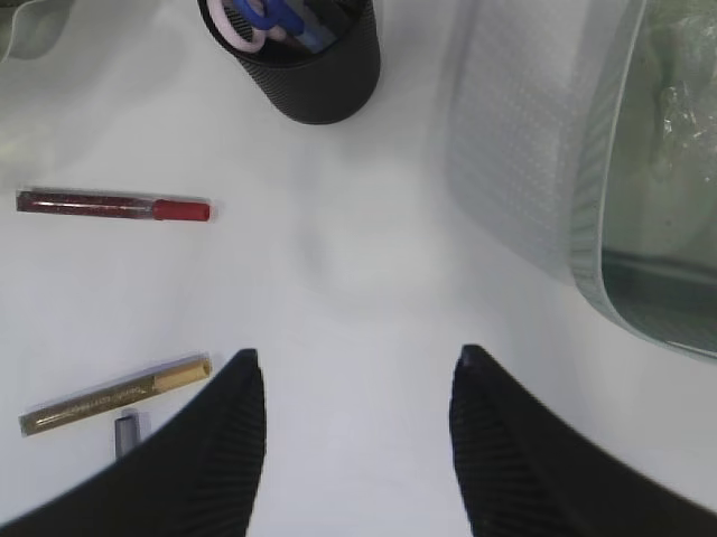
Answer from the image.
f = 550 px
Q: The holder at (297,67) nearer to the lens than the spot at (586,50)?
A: yes
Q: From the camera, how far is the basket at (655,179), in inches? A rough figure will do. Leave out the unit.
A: 13
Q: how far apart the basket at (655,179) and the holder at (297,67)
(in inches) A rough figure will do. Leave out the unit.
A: 9
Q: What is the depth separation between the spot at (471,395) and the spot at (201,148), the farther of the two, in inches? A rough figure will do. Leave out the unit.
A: 10
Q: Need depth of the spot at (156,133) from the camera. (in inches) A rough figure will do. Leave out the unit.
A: 15
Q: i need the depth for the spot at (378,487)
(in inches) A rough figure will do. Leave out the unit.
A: 14
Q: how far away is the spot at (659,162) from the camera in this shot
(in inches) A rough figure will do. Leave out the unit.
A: 13
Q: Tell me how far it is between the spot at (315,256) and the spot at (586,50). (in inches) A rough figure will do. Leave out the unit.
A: 8
